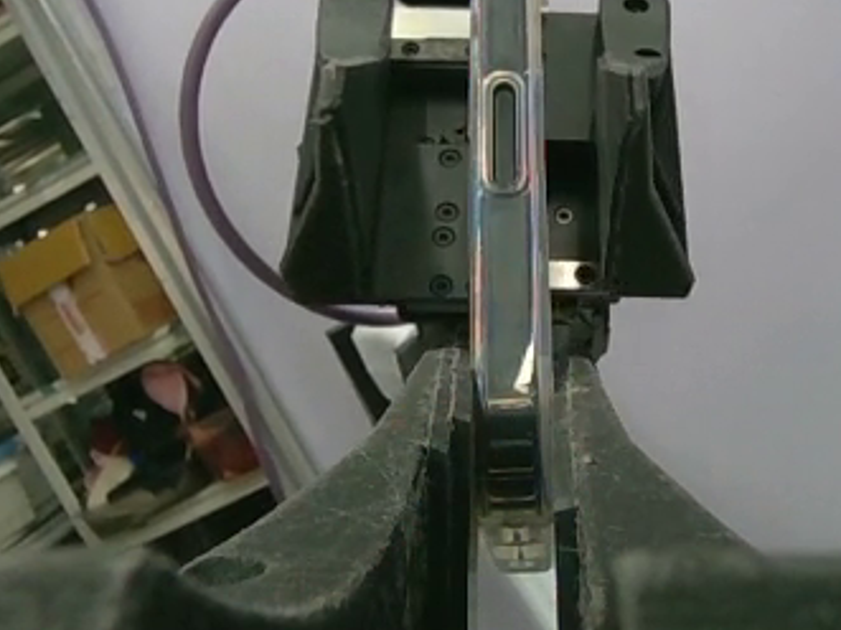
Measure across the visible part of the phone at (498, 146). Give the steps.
Real size ≈ 1.0 cm
Endpoints: (473, 147), (542, 145)
Size in pixels = √((542 - 473)² + (147 - 145)²) = 69 px
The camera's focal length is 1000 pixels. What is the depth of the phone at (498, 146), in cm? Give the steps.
Distance = focal length · real size / size in pixels = 1000 · 1.0 / 69 = 14.5 cm
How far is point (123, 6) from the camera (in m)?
0.796
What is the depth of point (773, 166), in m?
0.774
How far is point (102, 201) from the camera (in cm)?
246.7
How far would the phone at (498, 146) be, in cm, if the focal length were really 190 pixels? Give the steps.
Distance = focal length · real size / size in pixels = 190 · 1.0 / 69 = 2.8 cm
